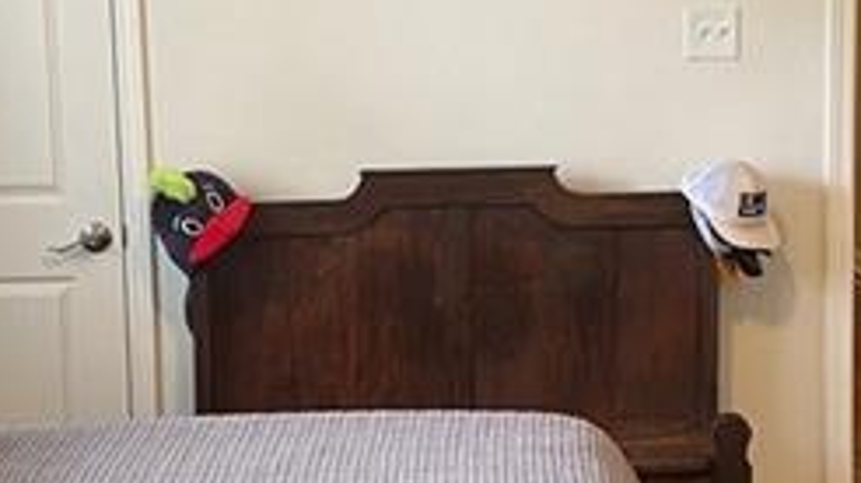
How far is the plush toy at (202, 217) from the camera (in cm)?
392.8
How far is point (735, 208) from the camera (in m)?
3.957
